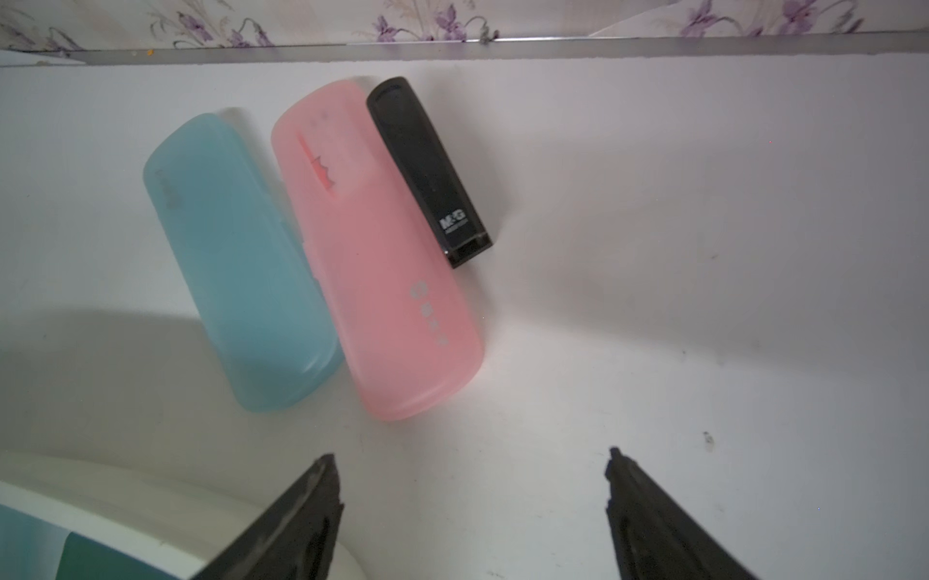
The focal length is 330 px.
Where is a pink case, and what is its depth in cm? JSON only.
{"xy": [376, 252], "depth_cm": 19.8}
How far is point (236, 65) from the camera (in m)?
0.278
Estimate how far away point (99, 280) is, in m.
0.252
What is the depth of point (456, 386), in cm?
17.7
